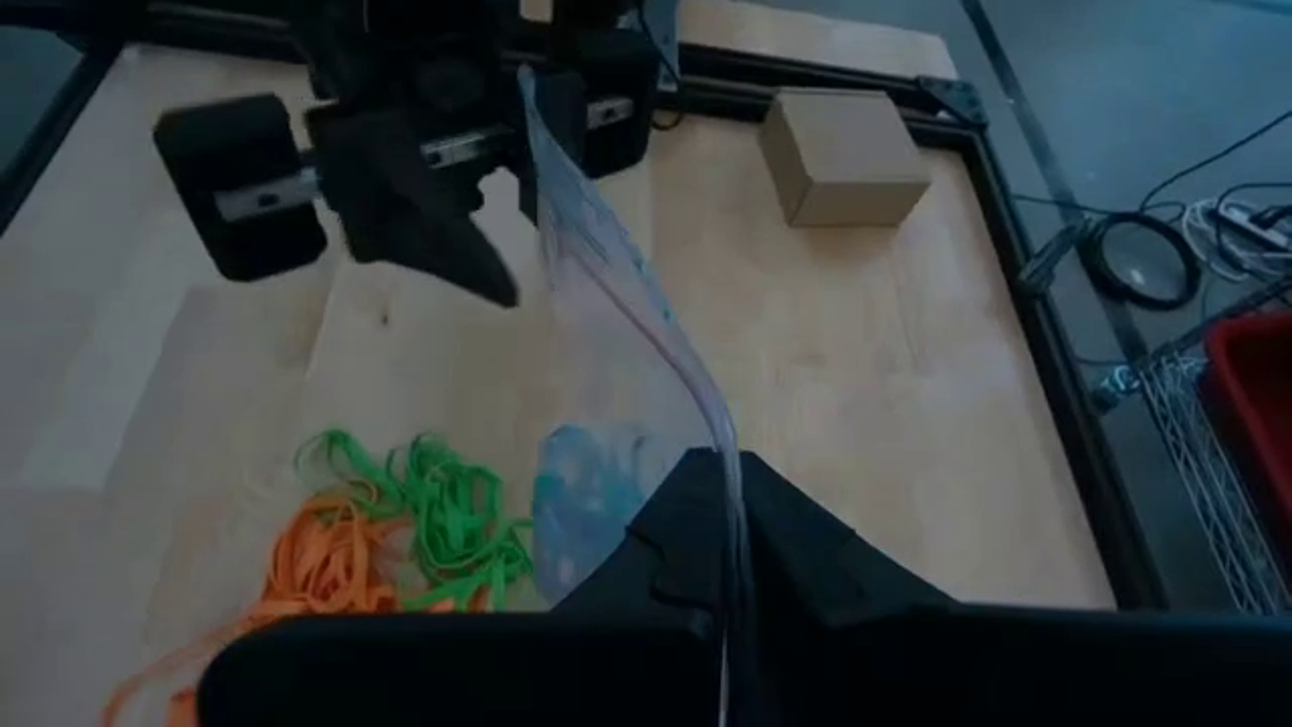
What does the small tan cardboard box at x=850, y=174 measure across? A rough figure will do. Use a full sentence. In reality, the small tan cardboard box at x=850, y=174 is 12 cm wide.
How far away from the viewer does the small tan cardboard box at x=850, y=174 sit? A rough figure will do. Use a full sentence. From the viewpoint of this photo, the small tan cardboard box at x=850, y=174 is 51 cm away.
